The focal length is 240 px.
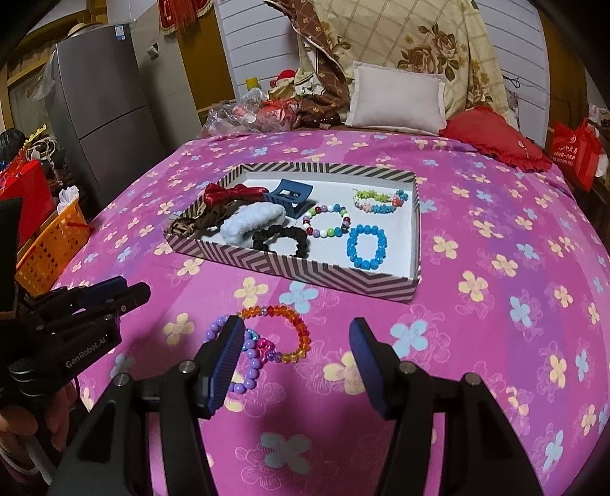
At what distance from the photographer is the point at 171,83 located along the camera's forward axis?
1.151 meters

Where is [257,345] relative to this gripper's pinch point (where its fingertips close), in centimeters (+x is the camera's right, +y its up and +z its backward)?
(-3.3, -3.9, -6.7)

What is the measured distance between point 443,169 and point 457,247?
0.262 meters

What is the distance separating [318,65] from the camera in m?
0.730

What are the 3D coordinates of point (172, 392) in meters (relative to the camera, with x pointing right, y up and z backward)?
(-0.040, -0.043, -0.060)

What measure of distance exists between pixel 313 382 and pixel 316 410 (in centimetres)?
2.5

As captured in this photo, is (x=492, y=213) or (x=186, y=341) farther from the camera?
(x=492, y=213)

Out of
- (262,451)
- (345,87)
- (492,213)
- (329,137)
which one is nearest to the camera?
(262,451)

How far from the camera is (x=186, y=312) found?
0.800ft

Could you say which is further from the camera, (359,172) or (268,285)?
(359,172)

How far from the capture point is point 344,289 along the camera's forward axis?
0.225 metres

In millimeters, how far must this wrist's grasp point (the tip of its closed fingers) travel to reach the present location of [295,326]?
82

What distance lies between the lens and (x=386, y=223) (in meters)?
0.293

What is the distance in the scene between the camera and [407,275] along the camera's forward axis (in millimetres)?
227

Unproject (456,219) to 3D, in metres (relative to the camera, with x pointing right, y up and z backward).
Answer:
(0.238, 0.061, -0.279)

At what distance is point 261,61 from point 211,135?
57.5 cm

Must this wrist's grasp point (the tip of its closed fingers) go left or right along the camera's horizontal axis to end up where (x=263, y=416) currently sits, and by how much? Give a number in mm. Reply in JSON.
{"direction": "left", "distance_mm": 25}

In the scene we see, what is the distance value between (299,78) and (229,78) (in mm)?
504

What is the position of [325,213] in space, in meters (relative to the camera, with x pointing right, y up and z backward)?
(0.045, 0.068, -0.328)

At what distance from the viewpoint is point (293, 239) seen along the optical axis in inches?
11.72

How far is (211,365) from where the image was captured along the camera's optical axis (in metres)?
0.077

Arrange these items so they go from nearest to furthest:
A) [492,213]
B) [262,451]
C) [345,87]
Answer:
[262,451] → [492,213] → [345,87]

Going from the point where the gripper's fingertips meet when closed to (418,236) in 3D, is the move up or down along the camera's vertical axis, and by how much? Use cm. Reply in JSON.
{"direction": "up", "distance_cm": 6.3}

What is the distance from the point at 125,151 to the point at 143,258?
3.957 feet

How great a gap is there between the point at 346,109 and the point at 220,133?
538 mm

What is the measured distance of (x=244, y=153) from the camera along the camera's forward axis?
616 millimetres
